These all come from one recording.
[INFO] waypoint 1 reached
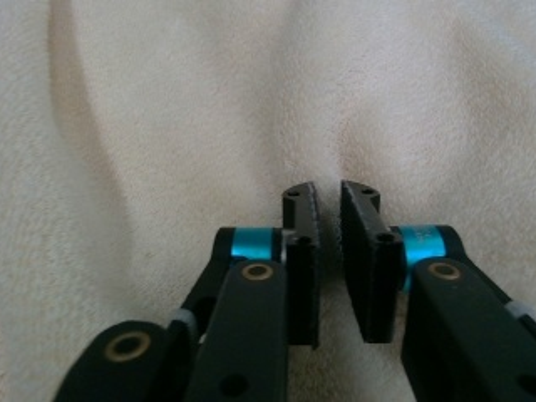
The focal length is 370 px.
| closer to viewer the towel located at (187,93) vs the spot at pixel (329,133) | the spot at pixel (329,133) |
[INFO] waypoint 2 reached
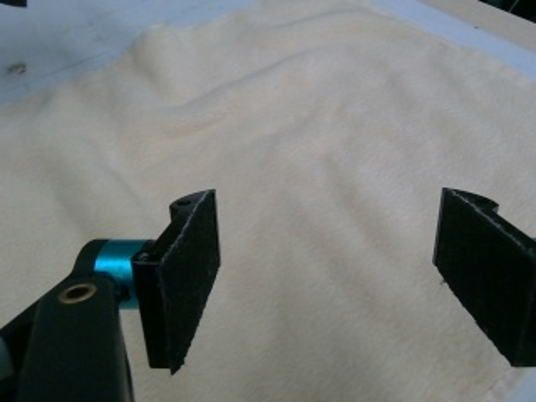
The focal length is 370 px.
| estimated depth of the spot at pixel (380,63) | 28.0 centimetres |
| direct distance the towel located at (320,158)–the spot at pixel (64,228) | 15.3 centimetres |
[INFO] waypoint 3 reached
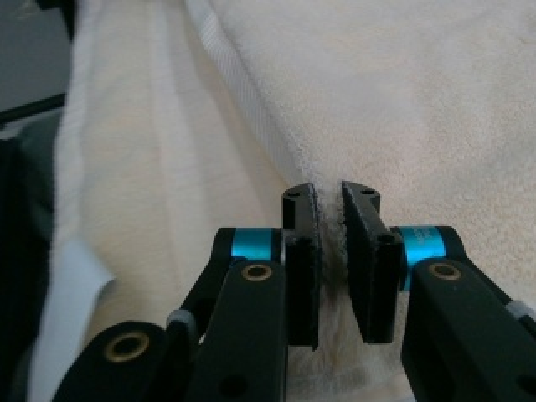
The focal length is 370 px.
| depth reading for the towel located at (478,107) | 16.6 centimetres |
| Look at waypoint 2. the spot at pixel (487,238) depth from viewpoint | 7.8 centimetres |
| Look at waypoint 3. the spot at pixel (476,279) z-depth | 6.4 centimetres |
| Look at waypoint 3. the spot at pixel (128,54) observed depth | 25.5 centimetres |
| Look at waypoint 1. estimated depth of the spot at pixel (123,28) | 17.3 centimetres |
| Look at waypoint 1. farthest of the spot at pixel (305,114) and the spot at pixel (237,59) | the spot at pixel (237,59) |
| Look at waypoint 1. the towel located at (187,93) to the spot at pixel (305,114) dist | 5.8 centimetres |
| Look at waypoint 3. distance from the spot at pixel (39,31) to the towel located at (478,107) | 206.1 centimetres |
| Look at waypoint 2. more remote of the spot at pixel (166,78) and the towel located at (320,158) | the spot at pixel (166,78) |
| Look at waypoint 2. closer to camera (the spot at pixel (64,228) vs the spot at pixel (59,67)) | the spot at pixel (64,228) |
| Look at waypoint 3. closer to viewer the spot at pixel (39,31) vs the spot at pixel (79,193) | the spot at pixel (79,193) |
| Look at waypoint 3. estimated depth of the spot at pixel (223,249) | 8.4 centimetres |
